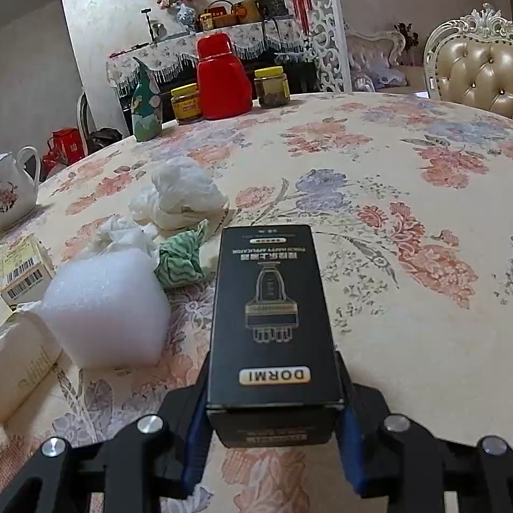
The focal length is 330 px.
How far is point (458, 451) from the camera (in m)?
0.07
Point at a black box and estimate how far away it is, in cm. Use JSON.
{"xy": [273, 314], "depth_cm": 10.9}
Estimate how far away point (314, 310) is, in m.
0.11
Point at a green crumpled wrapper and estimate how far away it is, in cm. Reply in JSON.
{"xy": [182, 260], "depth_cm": 24.1}
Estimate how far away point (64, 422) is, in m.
0.17
